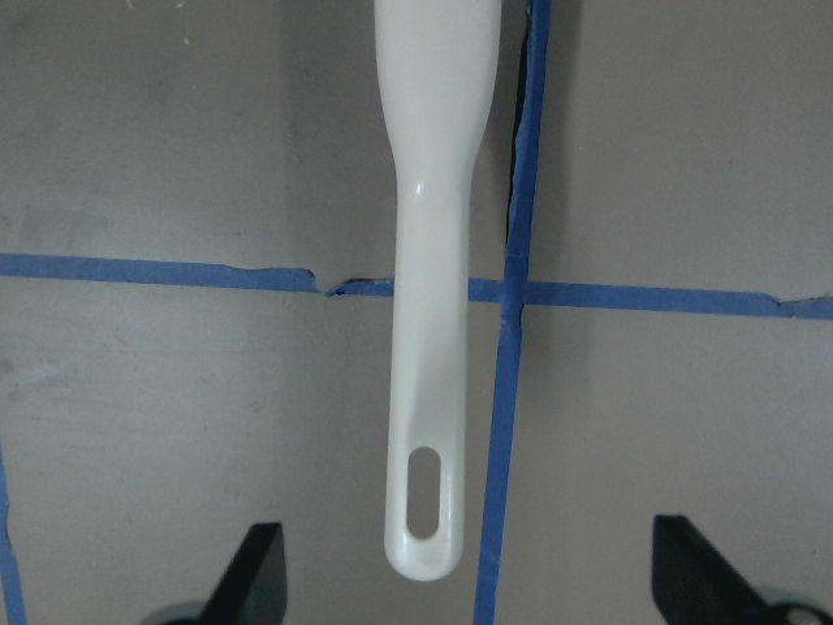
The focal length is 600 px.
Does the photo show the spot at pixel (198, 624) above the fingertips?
no
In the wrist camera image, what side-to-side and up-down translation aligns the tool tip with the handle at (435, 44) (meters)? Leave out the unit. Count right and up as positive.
[-0.01, 0.13]
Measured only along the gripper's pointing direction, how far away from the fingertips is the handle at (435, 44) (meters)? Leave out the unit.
0.03
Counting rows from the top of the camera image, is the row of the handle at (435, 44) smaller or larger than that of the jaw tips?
smaller
